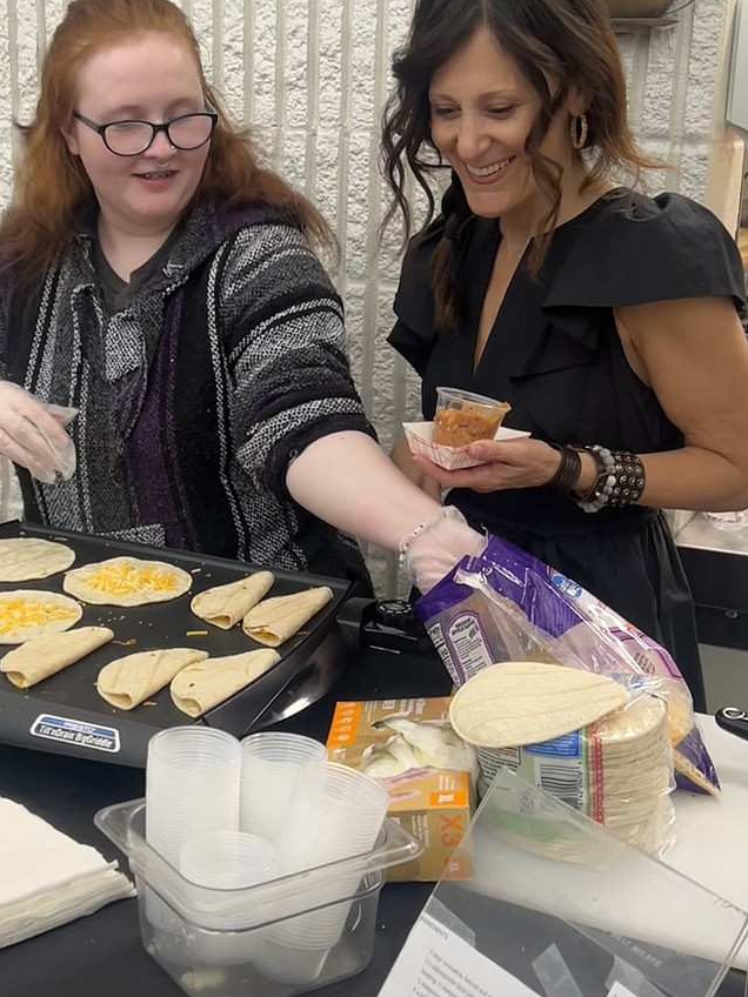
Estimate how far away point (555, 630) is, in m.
1.344
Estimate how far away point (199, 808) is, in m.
1.062
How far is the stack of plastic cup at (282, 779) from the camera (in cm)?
108.8
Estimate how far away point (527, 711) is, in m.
1.158
